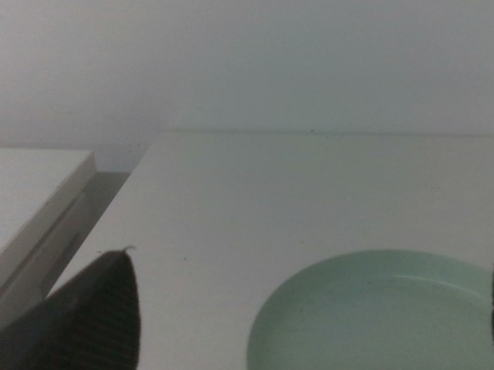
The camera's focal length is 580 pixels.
- What's the sideways correction so the jaws line up with the green bowl seen at <381, 317> in centimeters?
= 5 right
- 10 centimetres forward along the gripper axis — would that still leave it short of the green bowl seen at <381, 317>? Write 1 for yes and 0 for no.
= 1
- What vertical correction in the tool frame aligns the tool tip with the green bowl seen at <381, 317> in centimeters?
= 17 down
